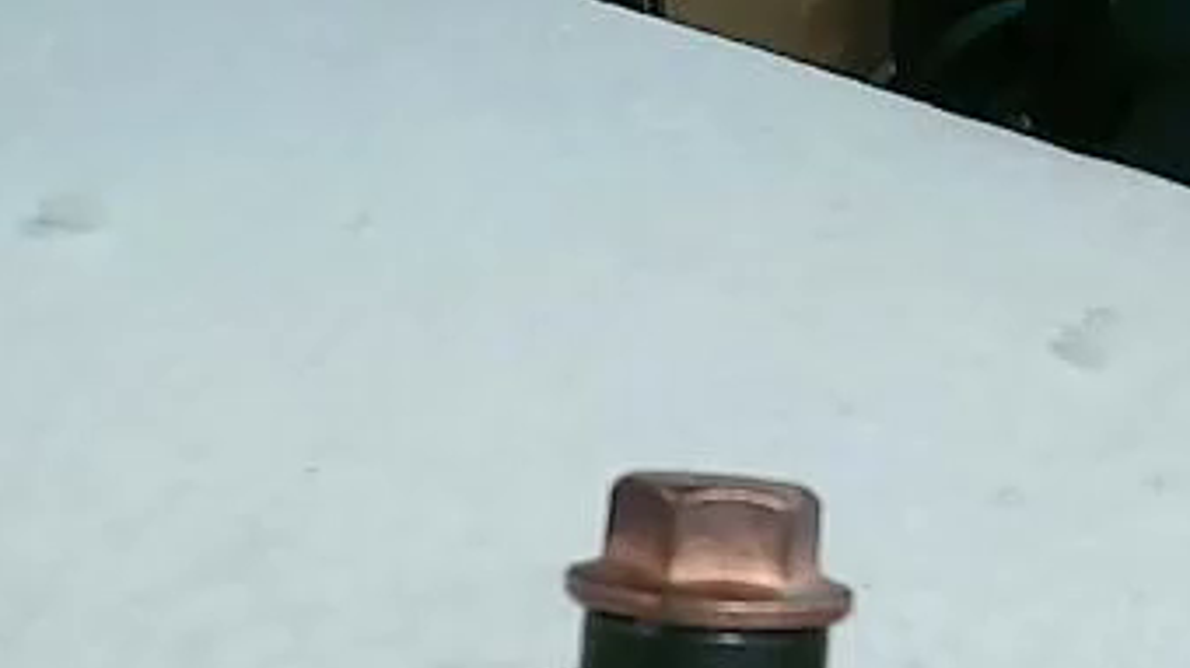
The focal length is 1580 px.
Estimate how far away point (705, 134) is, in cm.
44.3
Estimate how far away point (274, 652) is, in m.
0.279
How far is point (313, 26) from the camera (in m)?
0.477
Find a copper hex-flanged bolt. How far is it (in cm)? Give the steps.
Location: (705, 550)
Opposite edges: (708, 477), (708, 627)
Span in pixels = 627 - 477 = 150 px
Actual span ≈ 1.1 cm
Depth = focal length × actual span / span in pixels = 1580 × 1.1 / 150 = 11.6 cm
